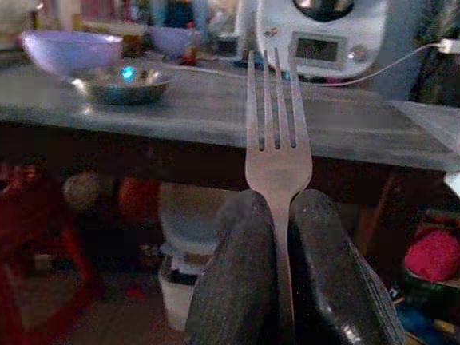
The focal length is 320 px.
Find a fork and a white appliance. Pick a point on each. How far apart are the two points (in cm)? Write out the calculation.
Fork: pixel (279, 172), depth ≈ 10.6 cm
White appliance: pixel (339, 48), depth ≈ 70.0 cm
Gap in the image plane ≈ 34.6 cm
Depth gap = 70.0 − 10.6 = 59.4 cm
Distance = √(gap in the image plane² + depth gap²) = √(34.6² + 59.4²) = 68.7 cm
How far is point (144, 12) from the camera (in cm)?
88.1
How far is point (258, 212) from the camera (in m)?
0.076
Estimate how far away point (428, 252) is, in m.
0.836
